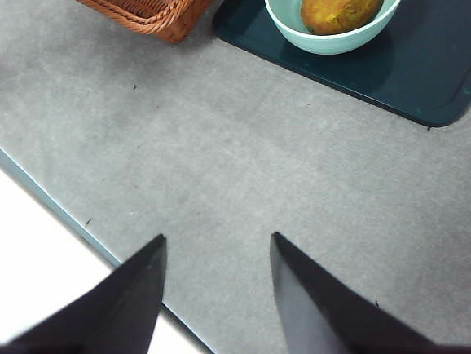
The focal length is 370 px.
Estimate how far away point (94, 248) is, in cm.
36.7
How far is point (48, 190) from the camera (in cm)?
40.6
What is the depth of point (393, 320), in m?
0.072
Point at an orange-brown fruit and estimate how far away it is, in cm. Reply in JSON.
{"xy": [341, 1], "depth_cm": 32.5}
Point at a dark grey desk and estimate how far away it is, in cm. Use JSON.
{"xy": [218, 150], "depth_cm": 36.2}
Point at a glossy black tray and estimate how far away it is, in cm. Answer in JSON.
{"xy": [406, 69], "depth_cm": 33.2}
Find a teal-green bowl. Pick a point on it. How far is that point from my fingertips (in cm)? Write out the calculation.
Where the fingertips would meet: pixel (219, 245), depth ≈ 12.3 cm
Teal-green bowl: pixel (292, 11), depth ≈ 36.8 cm
Forward = object depth - fingertip depth = 36.8 - 12.3 = 24.5 cm
Right of the fingertips ≈ 7.4 cm
Down from the fingertips ≈ -17.5 cm
Distance = √(forward² + right² + down²) = √(24.5² + 7.4² + (-17.5)²) = 31.0 cm
